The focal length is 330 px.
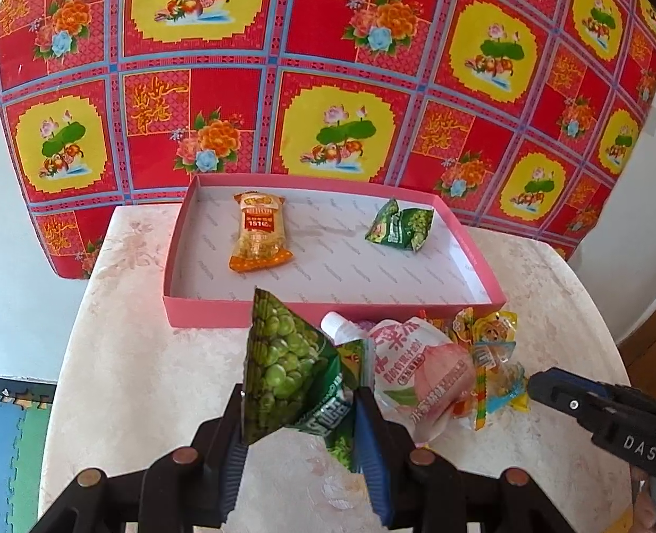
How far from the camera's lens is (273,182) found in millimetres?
335

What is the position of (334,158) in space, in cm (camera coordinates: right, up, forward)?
(0.8, 11.6, 33.5)

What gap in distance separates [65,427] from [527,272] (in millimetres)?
498

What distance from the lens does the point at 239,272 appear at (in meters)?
0.260

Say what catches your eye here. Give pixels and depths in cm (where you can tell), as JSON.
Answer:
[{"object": "round marble table", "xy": [127, 373], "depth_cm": 17.4}, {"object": "pink spouted pouch", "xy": [420, 373], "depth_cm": 16.8}, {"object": "green pea packet", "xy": [284, 367], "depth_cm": 10.3}, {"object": "pink tray", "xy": [304, 312]}, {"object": "red flowered cloth", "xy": [340, 54], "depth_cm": 25.7}, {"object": "orange packet", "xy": [259, 235], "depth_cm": 26.9}]

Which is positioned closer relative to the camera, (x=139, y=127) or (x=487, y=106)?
(x=139, y=127)

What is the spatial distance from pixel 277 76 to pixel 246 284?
194 millimetres

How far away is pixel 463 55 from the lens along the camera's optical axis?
0.265 m

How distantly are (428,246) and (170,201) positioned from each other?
11.36 inches

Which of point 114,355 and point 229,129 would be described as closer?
point 114,355

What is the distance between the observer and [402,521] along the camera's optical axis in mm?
57

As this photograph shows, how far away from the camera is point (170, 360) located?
19.1cm

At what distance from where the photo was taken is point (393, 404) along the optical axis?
149mm

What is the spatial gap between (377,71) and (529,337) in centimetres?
30.3

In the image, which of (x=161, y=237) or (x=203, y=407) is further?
(x=161, y=237)

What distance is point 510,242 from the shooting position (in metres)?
0.422

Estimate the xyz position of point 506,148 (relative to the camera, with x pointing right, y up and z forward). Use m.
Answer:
(0.226, 0.155, 0.349)

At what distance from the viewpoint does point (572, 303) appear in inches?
13.90
